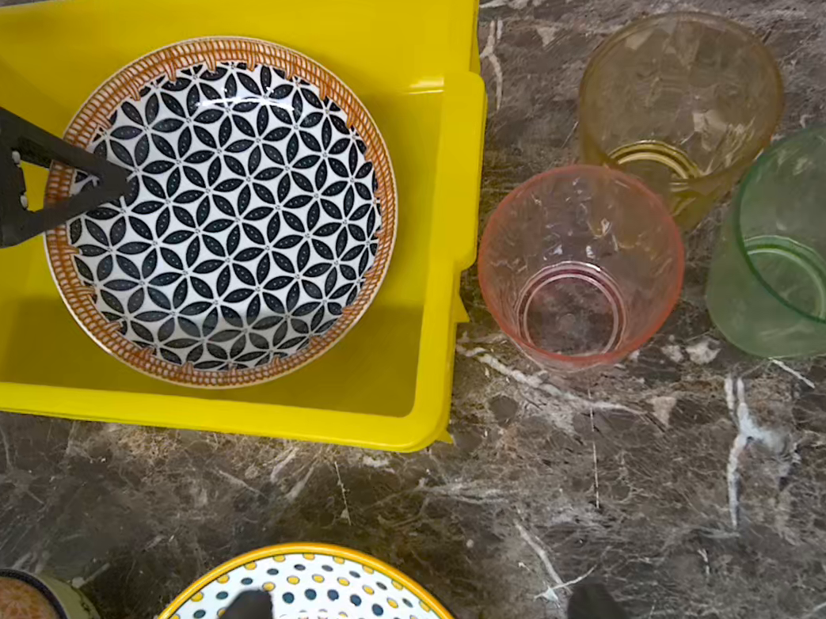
If an object sitting exactly at the photo's centre swapped places with the black-white geometric plate @ [228, 212], which way would the black-white geometric plate @ [228, 212] move, left or right? right
If this photo were cropped to just its right half, would most of the black-white geometric plate @ [228, 212] survive the crop? no
